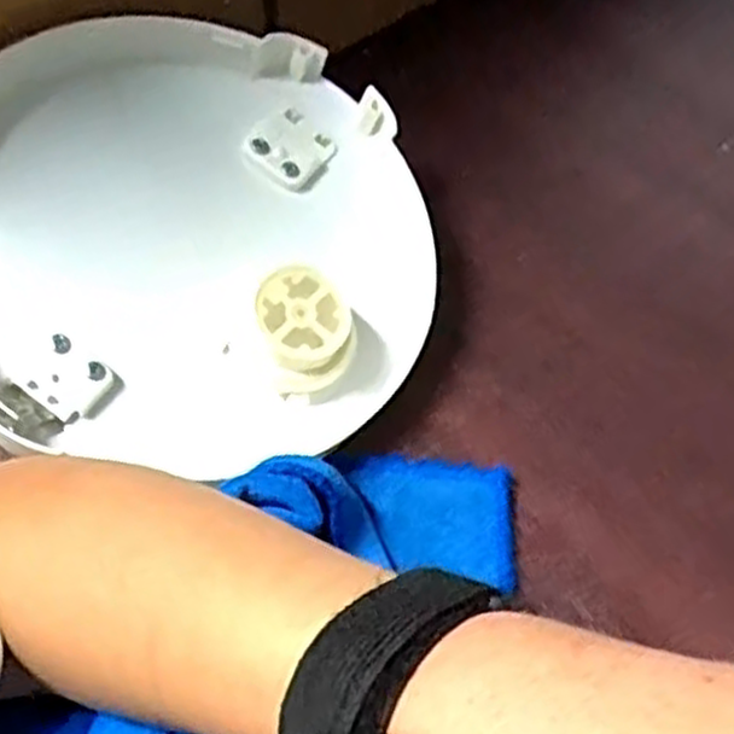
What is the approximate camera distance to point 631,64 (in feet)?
1.754

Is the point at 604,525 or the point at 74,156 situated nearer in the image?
the point at 604,525

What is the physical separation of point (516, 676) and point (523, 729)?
11 mm

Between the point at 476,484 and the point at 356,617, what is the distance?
0.181 metres

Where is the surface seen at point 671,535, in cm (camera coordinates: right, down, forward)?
(12.2, 6.7, 37.8)

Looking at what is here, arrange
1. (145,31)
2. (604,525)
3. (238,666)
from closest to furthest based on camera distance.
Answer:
(238,666) → (604,525) → (145,31)

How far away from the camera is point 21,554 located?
263mm

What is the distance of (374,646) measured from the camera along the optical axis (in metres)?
0.189

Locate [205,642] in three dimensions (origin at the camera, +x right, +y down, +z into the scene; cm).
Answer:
(-3.8, 6.5, 21.9)

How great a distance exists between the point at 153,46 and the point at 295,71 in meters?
0.066

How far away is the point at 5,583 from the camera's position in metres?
0.255

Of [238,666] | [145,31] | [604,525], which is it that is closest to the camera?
[238,666]

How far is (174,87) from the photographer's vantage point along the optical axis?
0.430 metres

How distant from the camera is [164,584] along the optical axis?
0.231 m

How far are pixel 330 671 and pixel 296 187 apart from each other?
28.6cm

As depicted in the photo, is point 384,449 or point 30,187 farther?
point 30,187

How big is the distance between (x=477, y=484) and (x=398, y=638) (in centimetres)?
19.0

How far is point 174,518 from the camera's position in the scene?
252 mm

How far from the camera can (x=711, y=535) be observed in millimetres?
379

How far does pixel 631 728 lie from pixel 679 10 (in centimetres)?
52.7

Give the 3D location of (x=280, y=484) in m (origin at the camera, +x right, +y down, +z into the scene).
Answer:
(-0.031, 0.042, 0.334)

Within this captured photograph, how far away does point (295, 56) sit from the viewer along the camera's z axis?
0.444m
